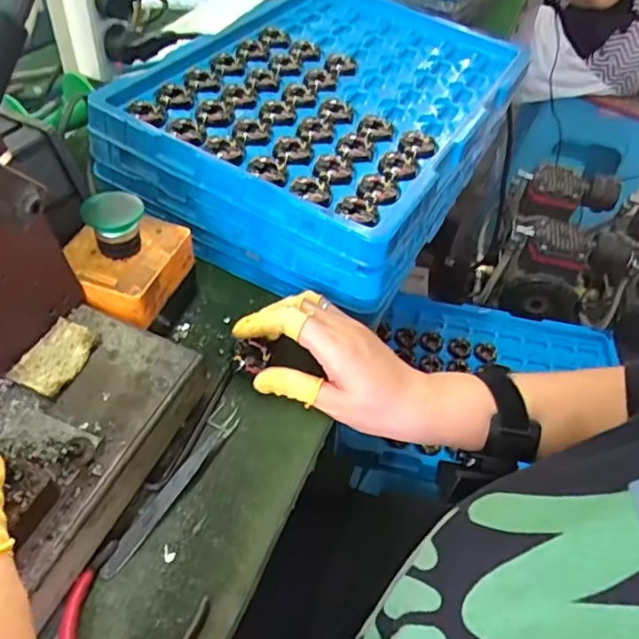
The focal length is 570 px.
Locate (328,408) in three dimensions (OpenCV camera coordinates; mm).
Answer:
(6, 61, 387)

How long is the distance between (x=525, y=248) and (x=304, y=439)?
616 millimetres

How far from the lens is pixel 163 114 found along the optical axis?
1.546ft

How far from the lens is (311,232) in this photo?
1.316 feet

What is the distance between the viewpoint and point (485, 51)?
60.5 centimetres

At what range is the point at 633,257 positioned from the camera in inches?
34.50

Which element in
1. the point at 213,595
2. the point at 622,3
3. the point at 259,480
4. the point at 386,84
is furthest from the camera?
the point at 622,3

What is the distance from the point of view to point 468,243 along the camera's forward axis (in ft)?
4.900

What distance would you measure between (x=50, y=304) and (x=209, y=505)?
161 millimetres

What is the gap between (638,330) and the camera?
928 mm

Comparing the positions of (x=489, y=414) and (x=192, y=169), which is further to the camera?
(x=192, y=169)

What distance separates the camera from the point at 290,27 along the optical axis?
60.8 centimetres

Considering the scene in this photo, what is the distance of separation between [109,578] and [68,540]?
0.155 feet

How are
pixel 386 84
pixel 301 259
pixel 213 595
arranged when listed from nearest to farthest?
pixel 213 595, pixel 301 259, pixel 386 84

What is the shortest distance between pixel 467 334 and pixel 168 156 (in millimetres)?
533

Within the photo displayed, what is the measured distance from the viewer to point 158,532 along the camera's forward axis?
1.101 feet

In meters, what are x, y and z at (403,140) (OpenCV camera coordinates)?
(0.071, -0.152, 0.482)

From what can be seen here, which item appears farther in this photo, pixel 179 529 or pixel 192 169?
pixel 192 169

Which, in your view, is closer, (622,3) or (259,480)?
(259,480)

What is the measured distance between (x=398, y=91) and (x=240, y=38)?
0.535 feet

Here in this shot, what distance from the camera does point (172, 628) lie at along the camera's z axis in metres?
0.305

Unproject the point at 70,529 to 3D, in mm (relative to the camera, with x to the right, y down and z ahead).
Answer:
(-126, 106, 287)

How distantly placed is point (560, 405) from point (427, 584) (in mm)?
194
